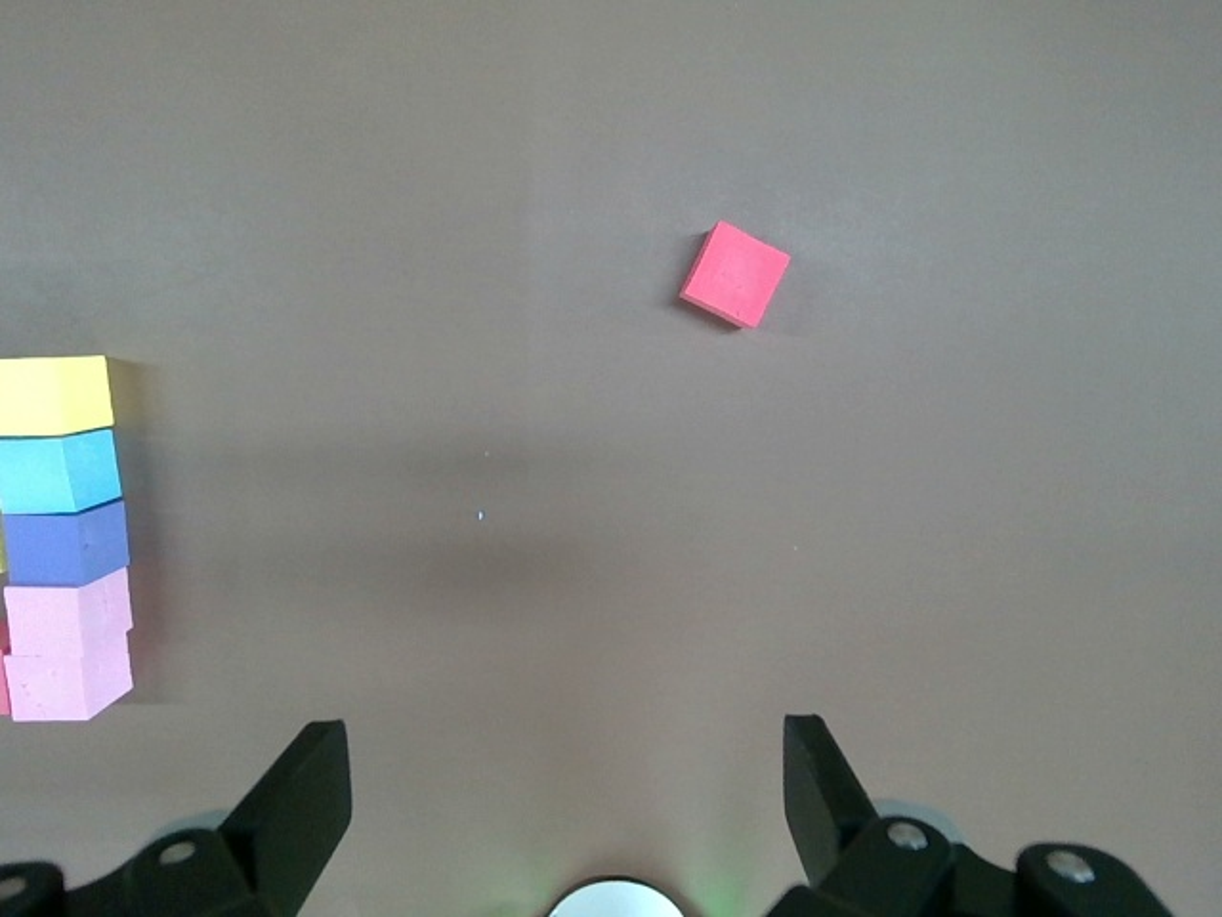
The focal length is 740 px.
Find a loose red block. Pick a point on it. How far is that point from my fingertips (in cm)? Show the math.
Where the fingertips would meet: pixel (566, 730), depth ≈ 16.4 cm
Loose red block: pixel (736, 274), depth ≈ 55.4 cm
Forward = object depth - fingertip depth = 55.4 - 16.4 = 39.0 cm
Right of the fingertips ≈ 10.1 cm
Down from the fingertips ≈ -20.0 cm
Total distance = √(forward² + right² + down²) = √(39.0² + 10.1² + (-20.0)²) = 45.0 cm
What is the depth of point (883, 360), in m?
0.620
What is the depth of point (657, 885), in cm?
70.9
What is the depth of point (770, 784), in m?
0.689
